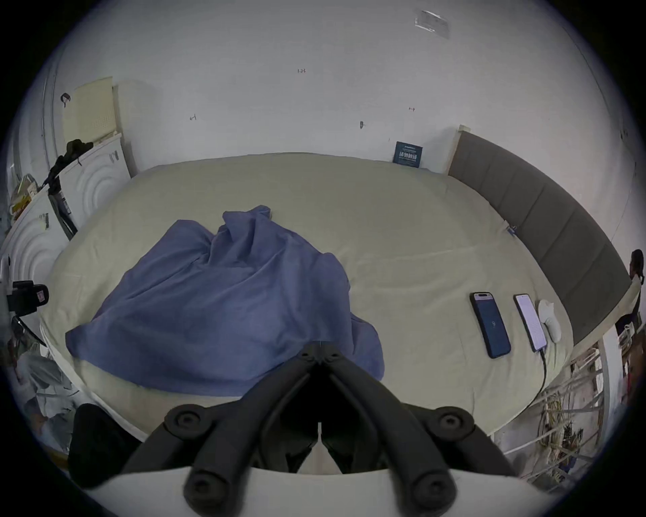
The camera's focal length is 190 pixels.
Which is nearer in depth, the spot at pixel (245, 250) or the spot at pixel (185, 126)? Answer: the spot at pixel (245, 250)
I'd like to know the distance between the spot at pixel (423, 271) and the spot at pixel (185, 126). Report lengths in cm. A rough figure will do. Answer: 140 centimetres
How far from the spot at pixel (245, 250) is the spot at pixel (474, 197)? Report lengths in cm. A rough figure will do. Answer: 93 centimetres
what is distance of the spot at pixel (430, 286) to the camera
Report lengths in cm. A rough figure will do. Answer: 34 centimetres
